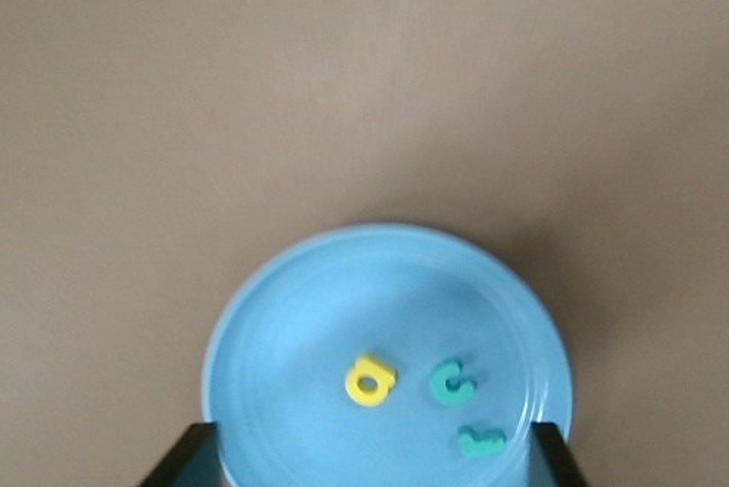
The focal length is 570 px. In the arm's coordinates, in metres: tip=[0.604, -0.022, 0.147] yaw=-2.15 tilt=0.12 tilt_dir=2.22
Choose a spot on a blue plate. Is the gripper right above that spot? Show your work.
Blue plate: at (284, 430)
Spot straight below the gripper: (403, 282)
Offset right in the picture ~ -0.070 m
Offset up in the picture ~ -0.086 m
Picture right, in the arm's axes = (cos(yaw), sin(yaw)) = (cos(-2.15), sin(-2.15)) = (-0.547, -0.837)
Picture up, in the arm's axes = (-sin(yaw), cos(yaw)) = (0.837, -0.547)
Move = offset right * picture right + offset up * picture up = -0.070 * (-0.547, -0.837) + (-0.086) * (0.837, -0.547) = (-0.034, 0.106) m
Goal = tip + move = (0.604, -0.022) + (-0.034, 0.106) = (0.570, 0.084) m
Distance to move = sqrt((-0.034)**2 + 0.106**2) = 0.111 m
Lined up (within 0.02 m)? 0.111 >= 0.02, so no
